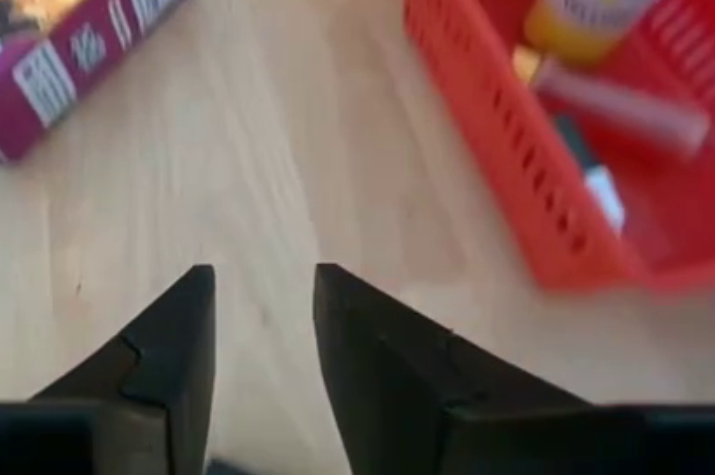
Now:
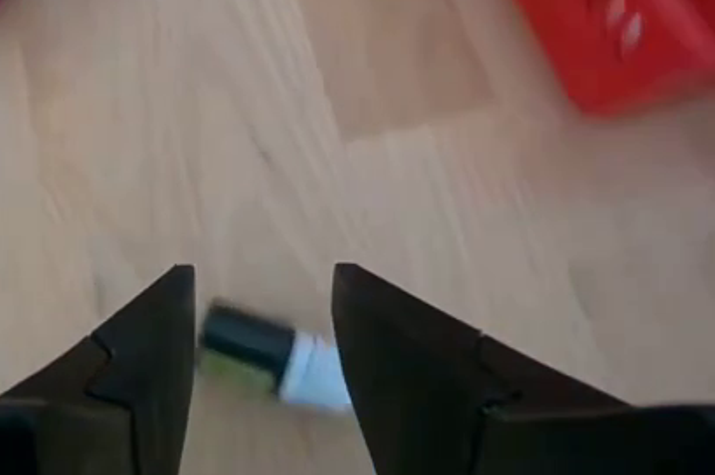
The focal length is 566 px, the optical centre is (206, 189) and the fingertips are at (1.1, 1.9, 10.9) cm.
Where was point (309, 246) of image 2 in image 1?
[301, 404]
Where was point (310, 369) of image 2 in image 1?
out of view
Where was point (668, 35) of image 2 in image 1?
[602, 243]
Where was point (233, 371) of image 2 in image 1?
out of view
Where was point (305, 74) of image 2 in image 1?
[302, 241]
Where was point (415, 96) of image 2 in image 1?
[397, 262]
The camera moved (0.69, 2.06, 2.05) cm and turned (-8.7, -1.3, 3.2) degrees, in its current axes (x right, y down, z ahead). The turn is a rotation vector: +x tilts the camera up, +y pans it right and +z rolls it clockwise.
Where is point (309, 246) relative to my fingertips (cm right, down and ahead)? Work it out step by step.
Same point in image 1: (301, 404)
Lens distortion: small
Corrected for the turn = (301, 404) rotated by (8.7, 1.3, -3.2) degrees = (319, 305)
Parallax in y = 305 − 246 = 59 px
Pixels from centre = 305 − 189 = 116 px
Depth = (focal length × move down − pixels from centre × move ahead) / parallax = (566 × 2.06 − 116 × 2.05) / 59 = (1165.96 − 237.8) / 59 = 928.16 / 59 = 15.7 cm
Right of the camera = (x − centre x) × depth / focal length = (309 − 206) × 15.7 / 566 = 2.9 cm
Down from the camera = (y − centre y) × depth / focal length = (246 − 189) × 15.7 / 566 = 1.6 cm
From the fingertips = (right, down, depth) − fingertips = (2.9, 1.6, 15.7) − (1.1, 1.9, 10.9) = (1.8, -0.3, 4.8) cm
Between the fingers? no
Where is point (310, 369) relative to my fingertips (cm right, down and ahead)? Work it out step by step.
Same point in image 1: out of view, so can't triangulate
Depth by eye ≈ 13.7 cm
Right of the camera = (x − centre x) × depth / focal length = (310 − 206) × 13.7 / 566 = 2.5 cm
Down from the camera = (y − centre y) × depth / focal length = (369 − 189) × 13.7 / 566 = 4.4 cm
From the fingertips = (right, down, depth) − fingertips = (2.5, 4.4, 13.7) − (1.1, 1.9, 10.9) = (1.4, 2.5, 2.8) cm
Between the fingers? no
